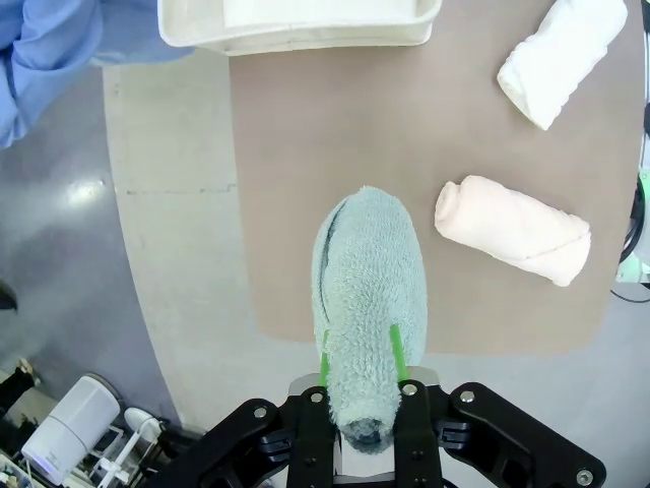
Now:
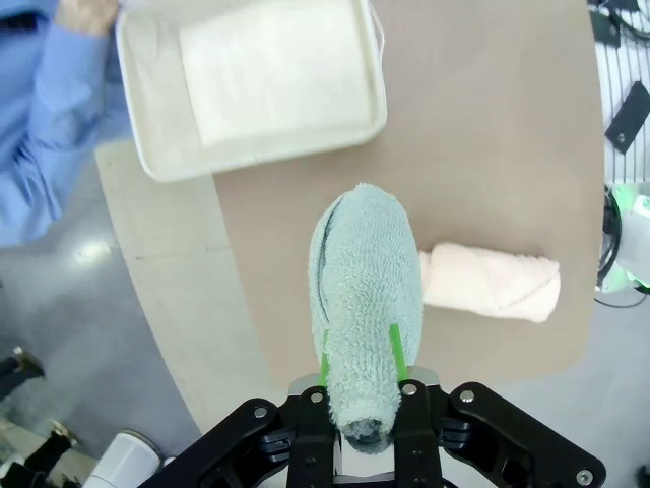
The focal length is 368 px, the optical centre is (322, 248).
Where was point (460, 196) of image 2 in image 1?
[496, 131]
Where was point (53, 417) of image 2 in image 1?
[20, 353]
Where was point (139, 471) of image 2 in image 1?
[97, 417]
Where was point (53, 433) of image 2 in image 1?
[18, 370]
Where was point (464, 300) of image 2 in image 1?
[490, 240]
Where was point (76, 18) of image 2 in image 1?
out of view
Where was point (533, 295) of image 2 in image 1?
[562, 250]
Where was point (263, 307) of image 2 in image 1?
[259, 226]
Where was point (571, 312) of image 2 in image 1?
[589, 287]
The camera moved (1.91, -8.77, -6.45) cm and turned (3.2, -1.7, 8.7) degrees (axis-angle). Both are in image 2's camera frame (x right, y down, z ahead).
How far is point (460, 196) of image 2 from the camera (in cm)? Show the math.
Same point in image 1: (496, 131)
Lens distortion: too large to triangulate
Depth by eye ≈ 48.9 cm
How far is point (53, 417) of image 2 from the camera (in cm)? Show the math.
Same point in image 1: (20, 353)
Lens distortion: too large to triangulate
Depth by eye ≈ 260.2 cm
